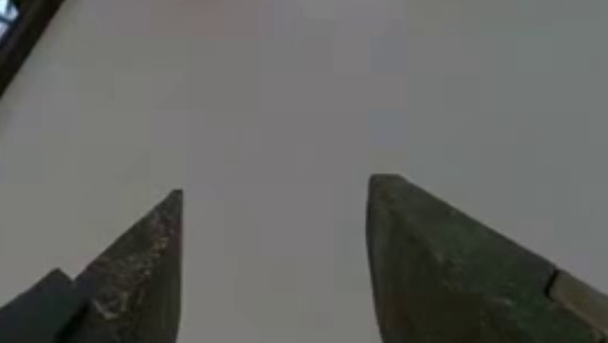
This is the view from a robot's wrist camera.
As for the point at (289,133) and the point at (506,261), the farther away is the point at (289,133).
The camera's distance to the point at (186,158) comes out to 43 centimeters.
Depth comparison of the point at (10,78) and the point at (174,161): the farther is the point at (10,78).
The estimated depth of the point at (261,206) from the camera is 40 centimeters.
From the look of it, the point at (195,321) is 36 centimeters from the camera.
